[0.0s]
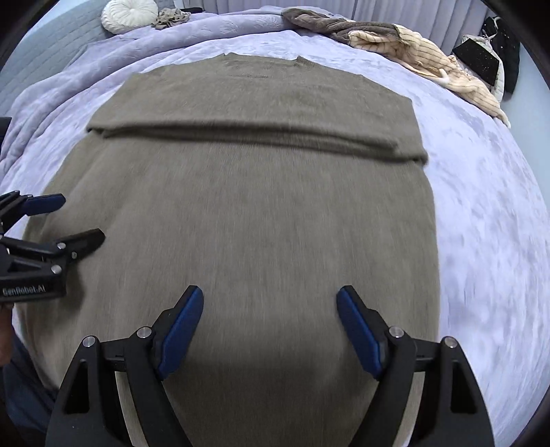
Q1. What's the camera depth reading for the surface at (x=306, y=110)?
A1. 18.6 cm

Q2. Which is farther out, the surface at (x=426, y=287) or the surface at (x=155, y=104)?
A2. The surface at (x=155, y=104)

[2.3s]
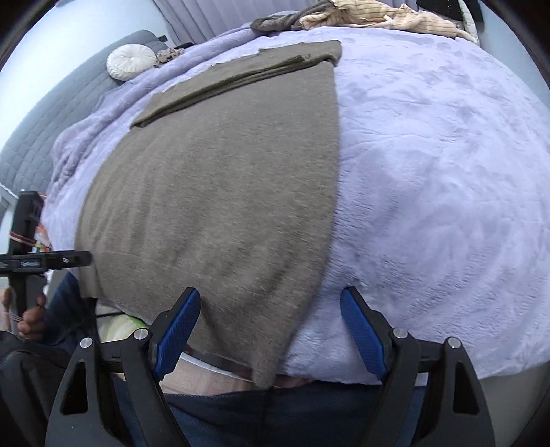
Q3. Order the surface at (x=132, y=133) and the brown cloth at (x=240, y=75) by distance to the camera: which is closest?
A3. The brown cloth at (x=240, y=75)

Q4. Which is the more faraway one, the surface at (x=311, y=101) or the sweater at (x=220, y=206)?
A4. The surface at (x=311, y=101)

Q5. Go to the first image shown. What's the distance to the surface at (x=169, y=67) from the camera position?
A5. 25.8 cm

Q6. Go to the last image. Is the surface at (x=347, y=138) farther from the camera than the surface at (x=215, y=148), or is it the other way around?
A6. The surface at (x=215, y=148)

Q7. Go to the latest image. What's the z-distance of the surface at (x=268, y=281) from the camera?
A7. 10.9 cm

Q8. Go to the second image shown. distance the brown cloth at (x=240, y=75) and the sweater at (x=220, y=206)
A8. 23.8 cm

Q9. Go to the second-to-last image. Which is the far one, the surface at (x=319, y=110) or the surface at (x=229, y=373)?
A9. The surface at (x=319, y=110)

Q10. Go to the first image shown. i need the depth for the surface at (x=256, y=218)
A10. 13.2 cm

